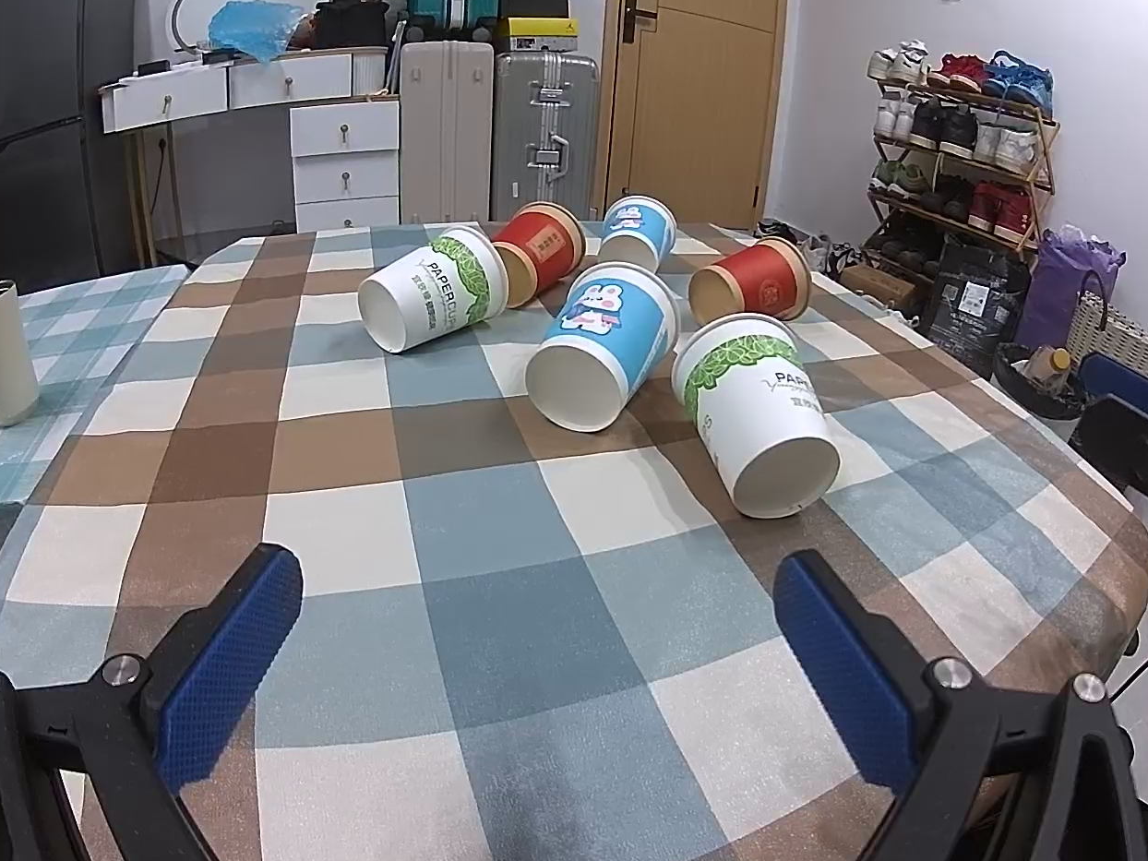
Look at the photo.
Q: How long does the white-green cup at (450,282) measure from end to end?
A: 10.5 cm
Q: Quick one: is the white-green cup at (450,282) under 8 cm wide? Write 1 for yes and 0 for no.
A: 1
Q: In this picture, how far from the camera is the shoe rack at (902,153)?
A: 180.7 cm
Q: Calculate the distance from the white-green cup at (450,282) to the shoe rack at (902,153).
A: 228.2 cm
